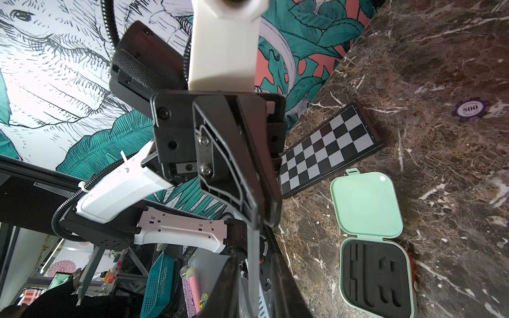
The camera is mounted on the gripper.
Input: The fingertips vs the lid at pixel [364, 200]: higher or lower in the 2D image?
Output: The fingertips are lower in the 2D image.
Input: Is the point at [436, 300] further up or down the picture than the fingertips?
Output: In the picture, the point at [436, 300] appears further down.
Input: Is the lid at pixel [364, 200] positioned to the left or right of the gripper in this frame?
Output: Right for the lid at pixel [364, 200].
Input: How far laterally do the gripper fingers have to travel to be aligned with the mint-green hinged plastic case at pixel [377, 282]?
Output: Roughly 0.206 metres right for the mint-green hinged plastic case at pixel [377, 282].
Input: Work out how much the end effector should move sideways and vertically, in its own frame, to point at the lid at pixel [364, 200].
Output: The sideways and vertical offset from the gripper's axis to the lid at pixel [364, 200] is 0.198 metres right and 0.109 metres down.
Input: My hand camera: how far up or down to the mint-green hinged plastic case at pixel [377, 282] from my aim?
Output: Offset is 0.208 metres down.
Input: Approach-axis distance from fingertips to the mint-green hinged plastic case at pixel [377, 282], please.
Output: Roughly 0.121 metres.
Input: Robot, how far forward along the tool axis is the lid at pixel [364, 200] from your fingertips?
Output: Around 0.196 metres to go.
